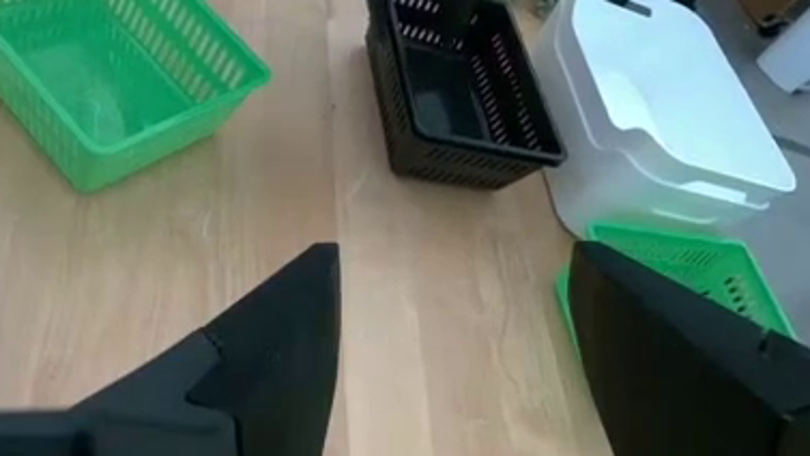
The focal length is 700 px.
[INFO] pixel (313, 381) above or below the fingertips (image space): below
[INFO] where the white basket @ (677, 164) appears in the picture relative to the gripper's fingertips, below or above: above
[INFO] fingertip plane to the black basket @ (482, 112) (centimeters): 39
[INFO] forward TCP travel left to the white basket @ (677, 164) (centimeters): 30
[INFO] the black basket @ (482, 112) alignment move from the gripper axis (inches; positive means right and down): 2, 4
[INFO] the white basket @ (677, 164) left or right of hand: right
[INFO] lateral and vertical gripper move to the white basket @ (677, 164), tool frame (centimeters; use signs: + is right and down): 16, 10
